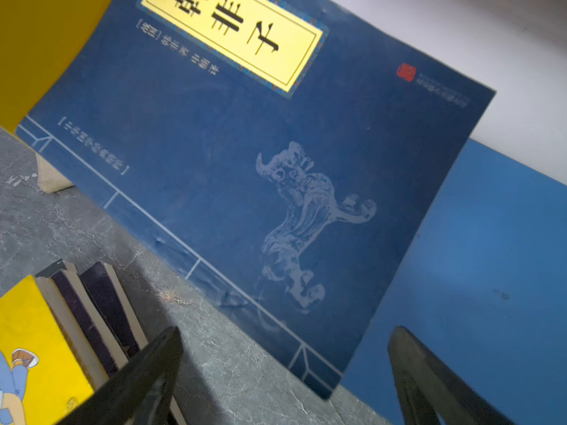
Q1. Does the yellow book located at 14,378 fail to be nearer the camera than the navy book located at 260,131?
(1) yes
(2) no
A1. 1

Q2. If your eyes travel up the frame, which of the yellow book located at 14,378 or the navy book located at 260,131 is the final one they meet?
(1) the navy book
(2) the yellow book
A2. 1

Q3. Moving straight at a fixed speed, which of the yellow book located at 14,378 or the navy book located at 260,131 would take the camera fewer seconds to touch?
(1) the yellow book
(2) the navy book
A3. 2

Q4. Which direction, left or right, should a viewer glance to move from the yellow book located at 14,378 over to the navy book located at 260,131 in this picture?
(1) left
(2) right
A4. 2

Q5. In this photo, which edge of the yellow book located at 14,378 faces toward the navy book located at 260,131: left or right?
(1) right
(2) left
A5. 1

